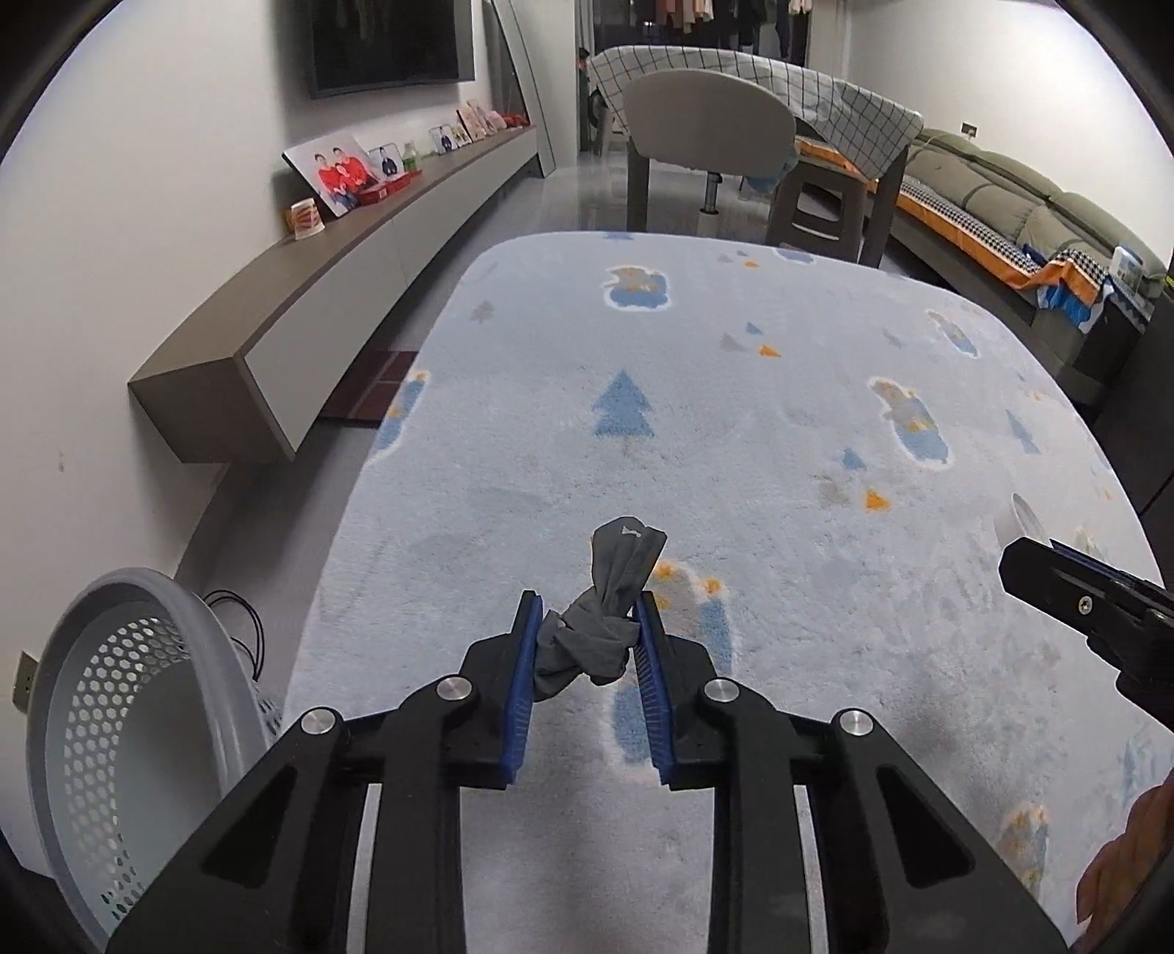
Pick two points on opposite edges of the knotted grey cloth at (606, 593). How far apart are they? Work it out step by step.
Actual size: about 5.1 cm
Opposite edges: (564, 688), (639, 521)
Size in pixels = sqrt((639 - 564)^2 + (688 - 521)^2) = 183 px
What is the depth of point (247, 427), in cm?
50.7
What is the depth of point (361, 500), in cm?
20.5
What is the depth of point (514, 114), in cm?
200.4
